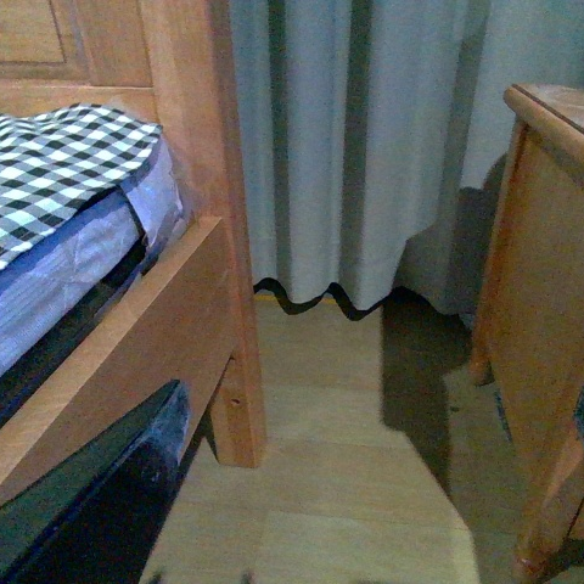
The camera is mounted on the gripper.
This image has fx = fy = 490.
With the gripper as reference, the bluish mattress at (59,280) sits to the left.
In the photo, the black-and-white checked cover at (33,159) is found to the left of the gripper.
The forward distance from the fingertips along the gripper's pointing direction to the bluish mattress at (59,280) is 18.1cm.
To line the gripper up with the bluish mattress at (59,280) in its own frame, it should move 17.6cm to the left and 6.6cm down.
